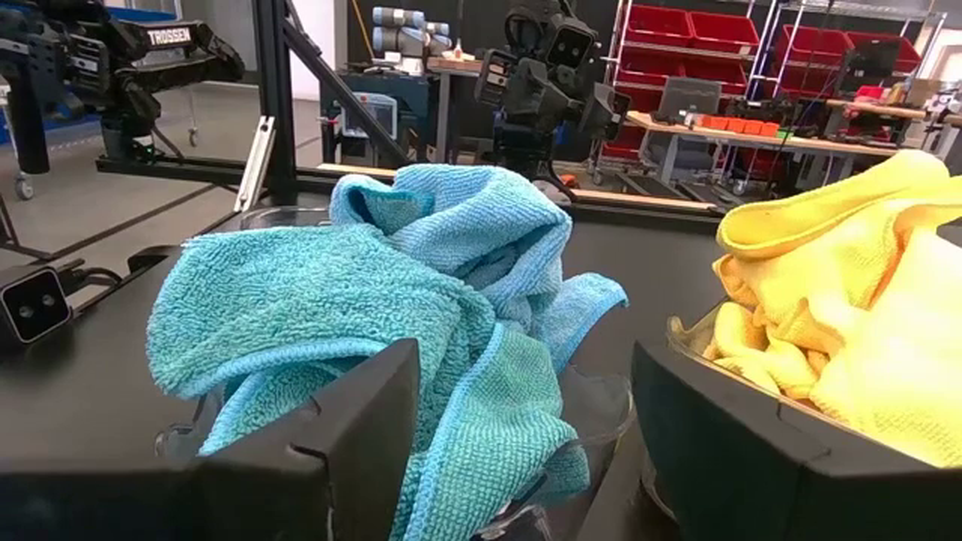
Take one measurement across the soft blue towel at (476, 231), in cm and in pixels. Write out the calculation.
True size: about 12.7 cm
Endpoints: (395, 178), (601, 313)
Apparent size = sqrt((601 - 395)^2 + (313 - 178)^2) = 246 px
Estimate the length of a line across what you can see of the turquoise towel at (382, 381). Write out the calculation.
True size: about 19.4 cm
Endpoints: (164, 284), (585, 472)
Apparent size = sqrt((585 - 164)^2 + (472 - 284)^2) = 461 px
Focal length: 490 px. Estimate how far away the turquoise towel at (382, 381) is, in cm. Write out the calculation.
Depth = focal length * true size / apparent size = 490 * 19.4 / 461 = 20.6 cm
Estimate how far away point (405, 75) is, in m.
2.64
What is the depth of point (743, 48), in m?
3.48
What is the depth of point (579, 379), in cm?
23.6
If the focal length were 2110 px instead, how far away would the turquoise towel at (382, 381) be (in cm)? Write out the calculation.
Depth = focal length * true size / apparent size = 2110 * 19.4 / 461 = 88.8 cm
